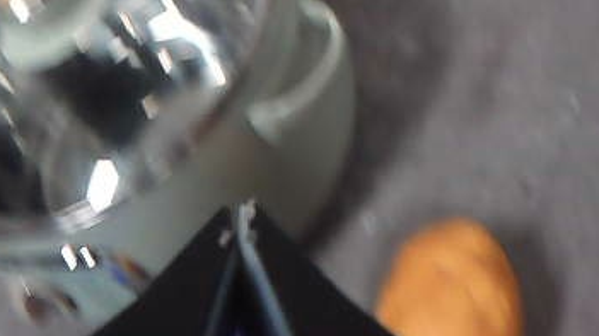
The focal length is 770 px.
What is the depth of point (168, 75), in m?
0.53
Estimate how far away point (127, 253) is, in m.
0.38
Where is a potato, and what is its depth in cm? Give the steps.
Location: (453, 301)
Edge pixels: (376, 297), (523, 297)
Span in the image = 523 − 376 = 147 px
True span ≈ 6.6 cm
Depth = focal length × true span ÷ span in the image = 770 × 6.6 ÷ 147 = 34.6 cm
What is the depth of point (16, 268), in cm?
39.2
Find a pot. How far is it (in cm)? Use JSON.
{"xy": [304, 99], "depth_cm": 36.0}
